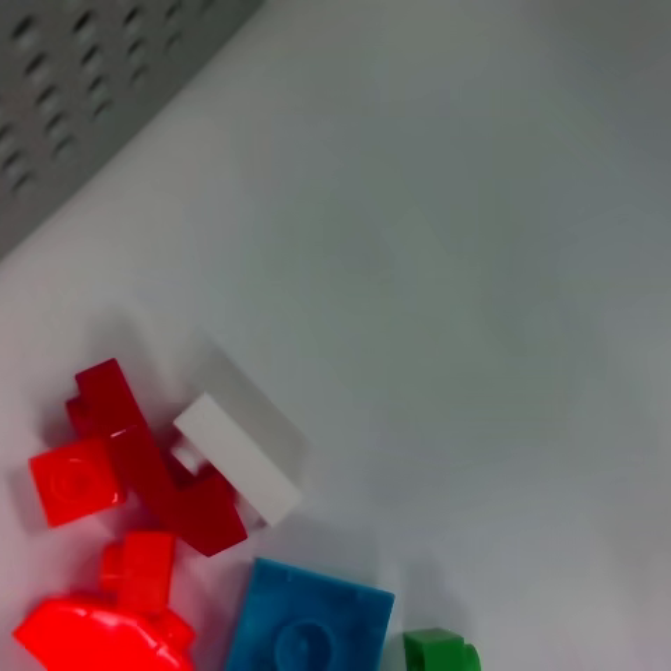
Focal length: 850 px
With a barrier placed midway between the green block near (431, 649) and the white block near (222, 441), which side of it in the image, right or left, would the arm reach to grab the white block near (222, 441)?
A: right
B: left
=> B
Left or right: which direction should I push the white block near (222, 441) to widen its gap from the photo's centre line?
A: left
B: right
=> A
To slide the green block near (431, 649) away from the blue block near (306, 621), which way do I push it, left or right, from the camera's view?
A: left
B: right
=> B
